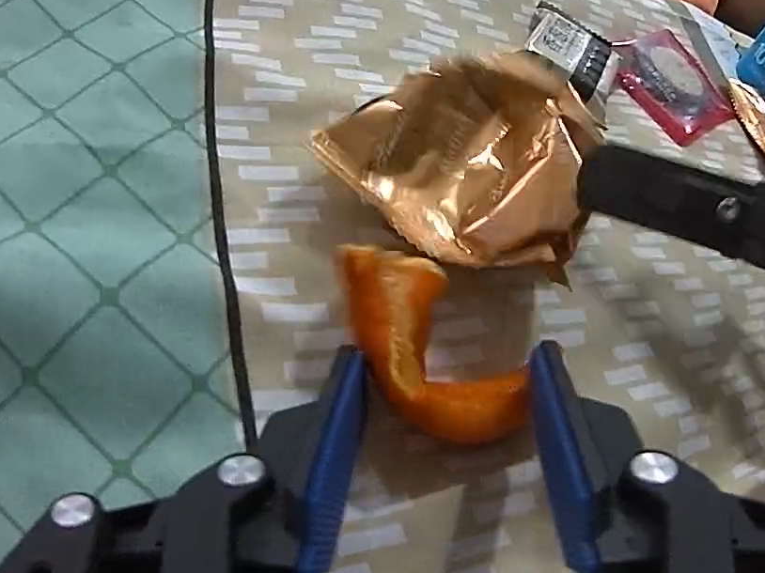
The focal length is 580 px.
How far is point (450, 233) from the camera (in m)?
0.143
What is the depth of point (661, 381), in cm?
16.1
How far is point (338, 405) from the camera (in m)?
0.099
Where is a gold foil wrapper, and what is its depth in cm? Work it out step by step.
Pixel: (473, 155)
Endpoints: (400, 82), (575, 243)
Size in the image = sqrt((575 - 400)^2 + (243 - 82)^2) = 238 px
Real size ≈ 6.4 cm
Depth = focal length * real size / size in the image = 580 * 6.4 / 238 = 15.6 cm
